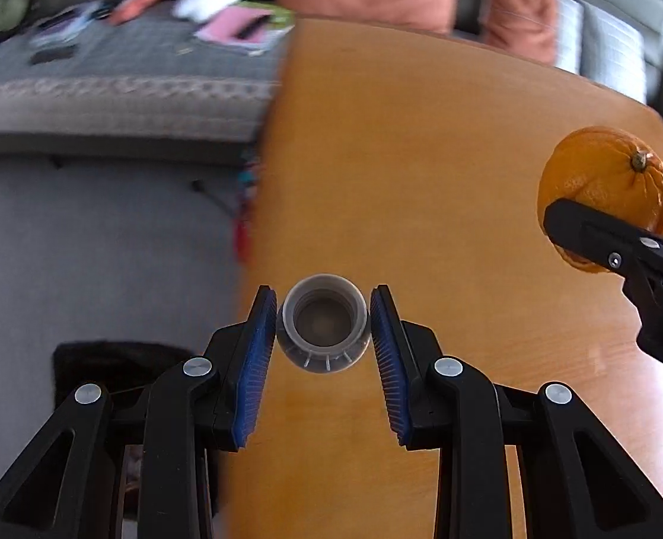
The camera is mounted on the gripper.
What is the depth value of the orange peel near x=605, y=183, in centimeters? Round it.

10 cm.

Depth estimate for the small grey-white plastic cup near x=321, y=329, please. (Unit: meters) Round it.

0.12 m.

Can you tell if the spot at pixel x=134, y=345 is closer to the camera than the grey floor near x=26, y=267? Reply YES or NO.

YES.

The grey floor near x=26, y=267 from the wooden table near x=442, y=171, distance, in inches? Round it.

47 in.

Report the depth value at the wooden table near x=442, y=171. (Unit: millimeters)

289 mm.

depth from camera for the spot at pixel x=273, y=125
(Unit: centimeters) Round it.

29 cm.

